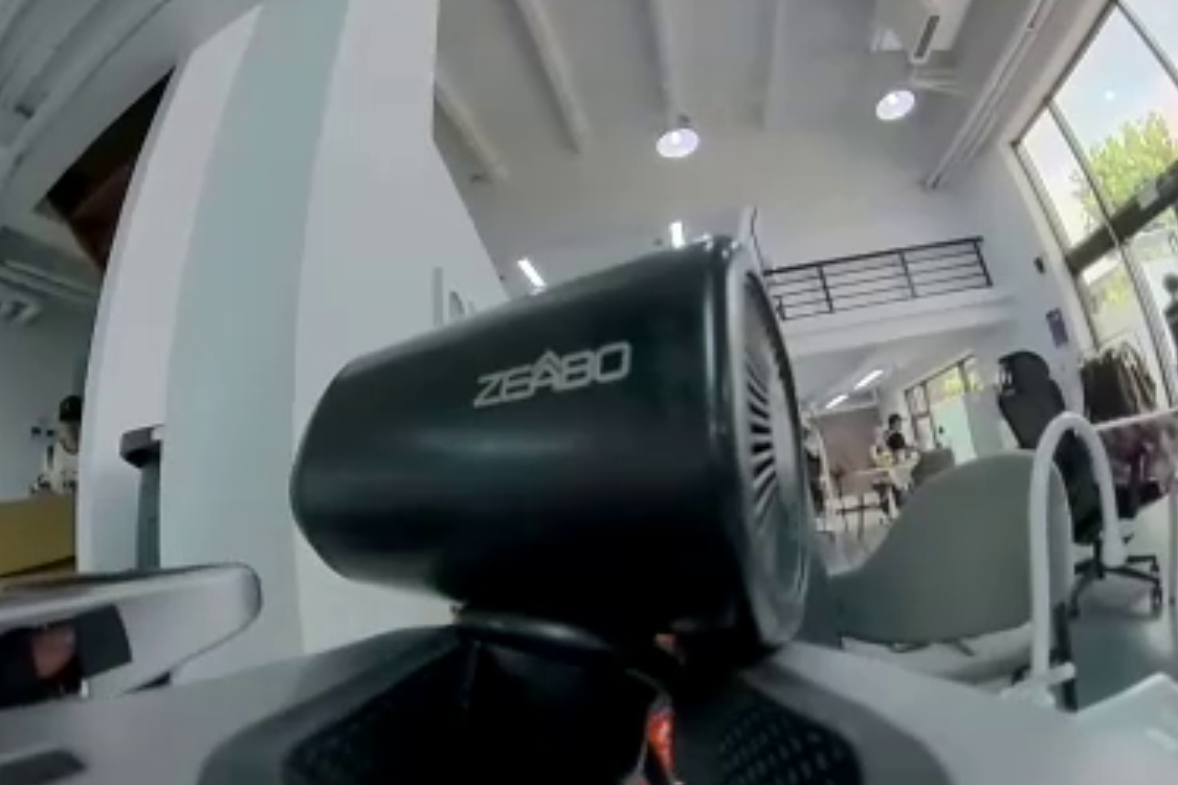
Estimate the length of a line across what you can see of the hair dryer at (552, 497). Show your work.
Physical span ≈ 6.8 cm
Opposite edges: (515, 300), (576, 624)
Apparent span = √((576 - 515)² + (624 - 300)²) = 330 px
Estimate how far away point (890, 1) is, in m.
3.230
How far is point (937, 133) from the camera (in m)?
4.525
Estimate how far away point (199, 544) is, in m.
0.356
